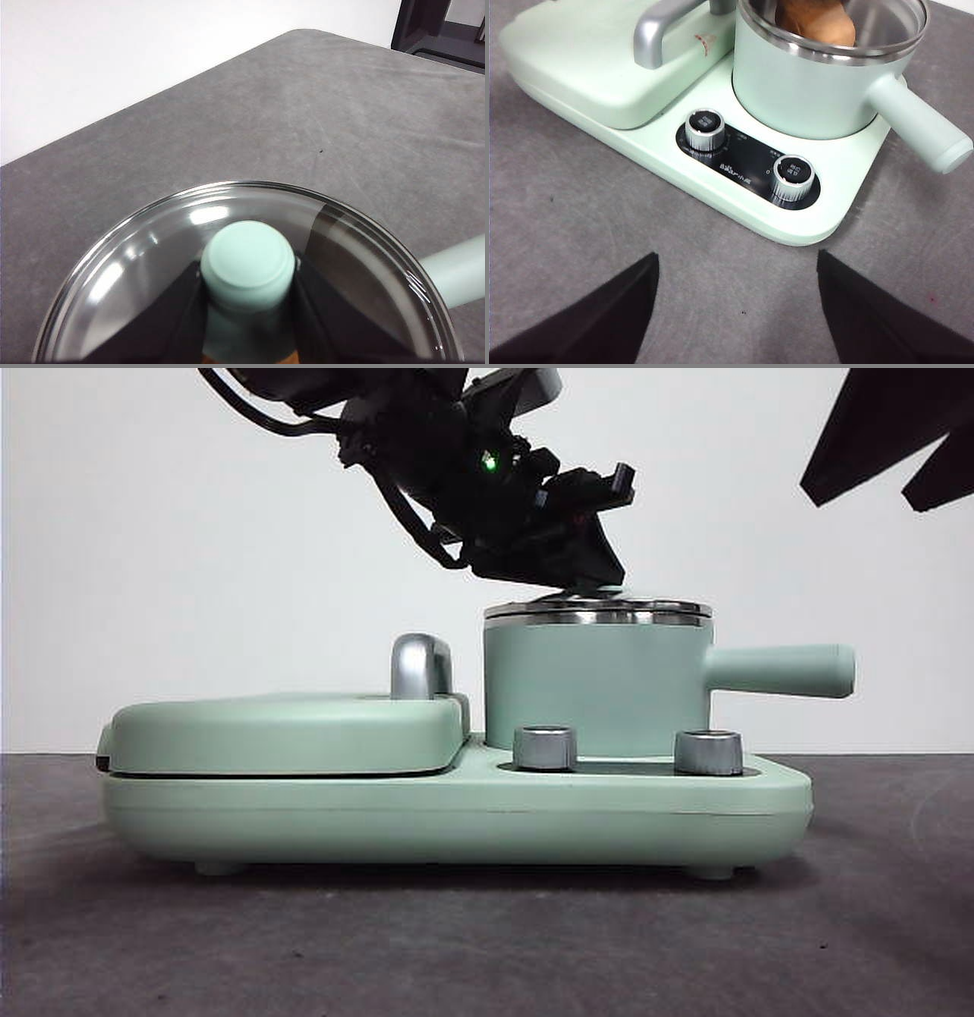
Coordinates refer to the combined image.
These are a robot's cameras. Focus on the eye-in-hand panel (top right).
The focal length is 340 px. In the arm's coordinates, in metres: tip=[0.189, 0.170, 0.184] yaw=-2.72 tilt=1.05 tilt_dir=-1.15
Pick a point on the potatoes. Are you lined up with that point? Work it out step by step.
Potatoes: at (816, 20)
Where the gripper would land, going straight down: (735, 363)
Error right in the image ≈ 0.064 m
Error up in the image ≈ 0.230 m
Image right, in the arm's axes = (cos(yaw), sin(yaw)) = (cos(-2.72), sin(-2.72)) = (-0.912, -0.409)
Image up, in the arm's axes = (-sin(yaw), cos(yaw)) = (0.409, -0.912)
Move = error right * image right + error up * image up = 0.064 * (-0.912, -0.409) + 0.230 * (0.409, -0.912) = (0.036, -0.236) m
New position = tip + move = (0.189, 0.170) + (0.036, -0.236) = (0.225, -0.066) m
Length of the move = sqrt(0.036^2 + (-0.236)^2) = 0.239 m
Lined up (within 0.02 m)? 0.239 >= 0.02, so no
